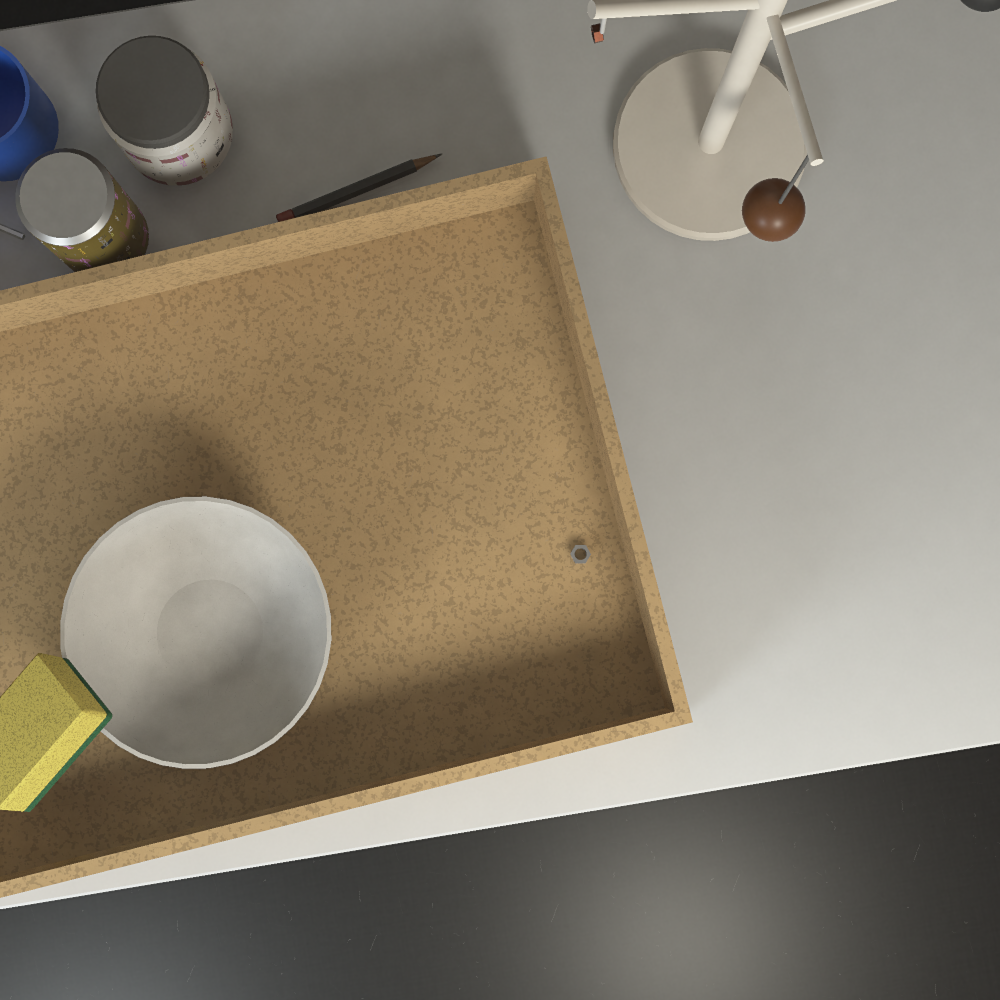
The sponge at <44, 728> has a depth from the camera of 1.14m.
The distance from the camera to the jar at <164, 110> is 1.18m.
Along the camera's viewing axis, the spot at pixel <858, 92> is 1.29m out.
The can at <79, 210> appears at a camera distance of 1.15m.
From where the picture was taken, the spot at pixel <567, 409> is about 1.26m away.
